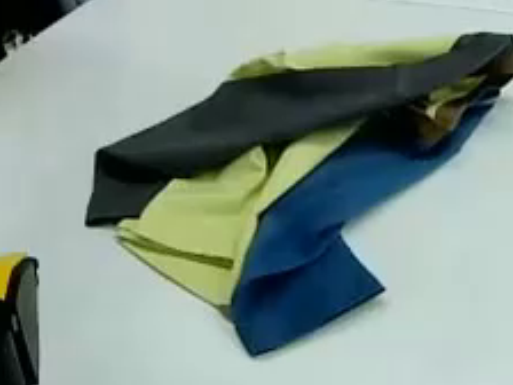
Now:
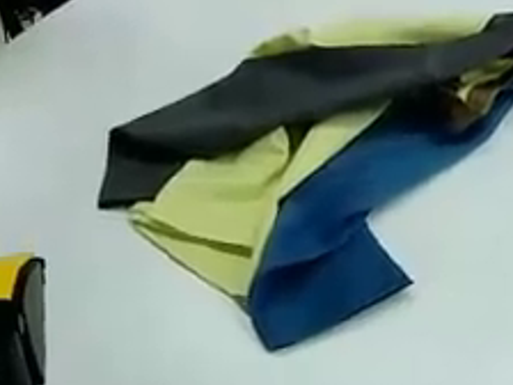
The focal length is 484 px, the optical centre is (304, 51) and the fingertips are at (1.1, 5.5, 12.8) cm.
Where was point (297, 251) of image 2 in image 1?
[276, 262]
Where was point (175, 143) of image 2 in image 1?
[157, 163]
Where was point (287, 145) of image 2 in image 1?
[265, 162]
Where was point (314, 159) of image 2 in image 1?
[291, 175]
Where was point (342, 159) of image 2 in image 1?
[317, 175]
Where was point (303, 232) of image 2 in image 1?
[282, 244]
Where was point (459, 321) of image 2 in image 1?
[436, 327]
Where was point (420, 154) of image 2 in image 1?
[392, 169]
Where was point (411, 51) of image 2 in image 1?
[382, 72]
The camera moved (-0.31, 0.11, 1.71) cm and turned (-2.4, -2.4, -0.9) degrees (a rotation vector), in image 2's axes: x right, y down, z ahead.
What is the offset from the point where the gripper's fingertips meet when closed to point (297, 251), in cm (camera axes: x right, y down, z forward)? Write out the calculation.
Match in image 1: (276, 262)
Lens distortion: too large to triangulate
Depth by eye: about 26.2 cm
Right of the camera: about -0.4 cm
Down from the camera: about 11.5 cm
From the fingertips = (right, down, depth) - fingertips = (-0.4, 11.5, 26.2) - (1.1, 5.5, 12.8) = (-1.5, 6.0, 13.4) cm
Is that point where the fingertips would close? no
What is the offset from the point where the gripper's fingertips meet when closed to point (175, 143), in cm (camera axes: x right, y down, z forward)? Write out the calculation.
Match in image 1: (157, 163)
Lens distortion: small
Corrected for the turn = (157, 163) rotated by (2.4, 2.4, 0.9) degrees = (178, 139)
Disparity in y = 139 - 143 = -4 px, too small to triangulate
Depth by eye: about 35.2 cm
Right of the camera: about -9.8 cm
Down from the camera: about 6.9 cm
From the fingertips = (right, down, depth) - fingertips = (-9.8, 6.9, 35.2) - (1.1, 5.5, 12.8) = (-10.9, 1.4, 22.4) cm
Is that point where the fingertips would close? no
